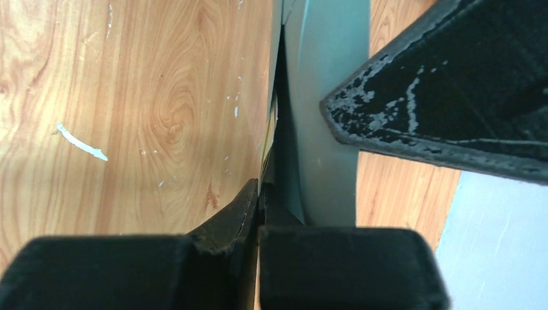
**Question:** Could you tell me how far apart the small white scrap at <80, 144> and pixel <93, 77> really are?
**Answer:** 4.2 centimetres

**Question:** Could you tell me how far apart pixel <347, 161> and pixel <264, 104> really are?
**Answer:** 17.2 centimetres

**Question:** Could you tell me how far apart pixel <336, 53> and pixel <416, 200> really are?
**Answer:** 44.3 centimetres

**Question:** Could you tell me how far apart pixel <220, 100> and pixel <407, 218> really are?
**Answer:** 37.2 centimetres

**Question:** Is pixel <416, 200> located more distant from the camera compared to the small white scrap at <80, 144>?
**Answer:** yes

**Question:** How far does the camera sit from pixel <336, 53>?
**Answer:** 6.9 centimetres

